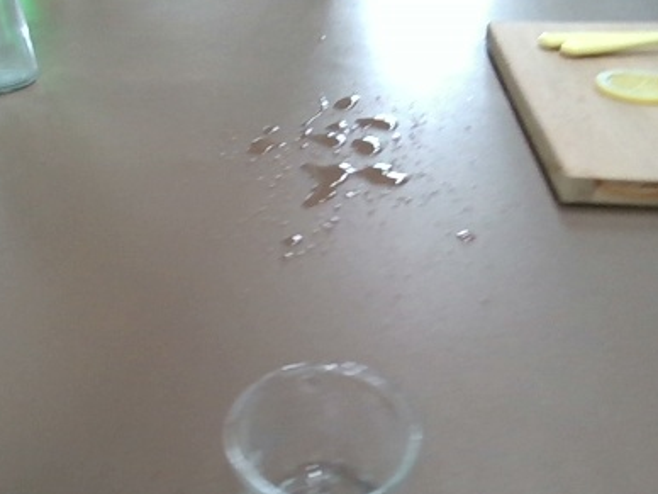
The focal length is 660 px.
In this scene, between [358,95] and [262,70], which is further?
[262,70]

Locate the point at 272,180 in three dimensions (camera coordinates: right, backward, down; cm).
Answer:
(-3.6, -41.6, -4.1)

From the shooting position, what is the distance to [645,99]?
18.60 inches

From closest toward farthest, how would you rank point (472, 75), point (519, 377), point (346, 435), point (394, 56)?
point (346, 435)
point (519, 377)
point (472, 75)
point (394, 56)

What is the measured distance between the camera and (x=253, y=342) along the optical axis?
28.3 cm

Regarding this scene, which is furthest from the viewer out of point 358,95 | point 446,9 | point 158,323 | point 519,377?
point 446,9

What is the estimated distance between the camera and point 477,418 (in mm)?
249

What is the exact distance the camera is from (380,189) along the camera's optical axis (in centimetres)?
40.5

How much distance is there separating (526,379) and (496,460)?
0.154ft

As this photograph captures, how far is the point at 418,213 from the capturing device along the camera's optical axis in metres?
0.381

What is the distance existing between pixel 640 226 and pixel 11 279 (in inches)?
13.13

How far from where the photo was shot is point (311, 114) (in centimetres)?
50.8

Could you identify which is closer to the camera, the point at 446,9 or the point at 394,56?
the point at 394,56

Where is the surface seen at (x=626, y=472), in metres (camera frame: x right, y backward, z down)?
(0.102, -0.229, 0.078)

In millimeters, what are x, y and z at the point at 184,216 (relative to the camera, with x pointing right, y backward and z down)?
(-84, -378, -18)

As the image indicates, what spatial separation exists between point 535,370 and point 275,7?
63.9cm

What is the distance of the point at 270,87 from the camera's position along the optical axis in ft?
1.841

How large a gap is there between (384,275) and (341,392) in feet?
0.289

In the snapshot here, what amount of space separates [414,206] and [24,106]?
345mm

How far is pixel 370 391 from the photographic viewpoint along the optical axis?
0.844 ft

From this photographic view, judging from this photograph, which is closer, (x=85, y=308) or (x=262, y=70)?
(x=85, y=308)

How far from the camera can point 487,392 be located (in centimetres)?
26.0

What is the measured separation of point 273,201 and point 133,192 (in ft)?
0.293
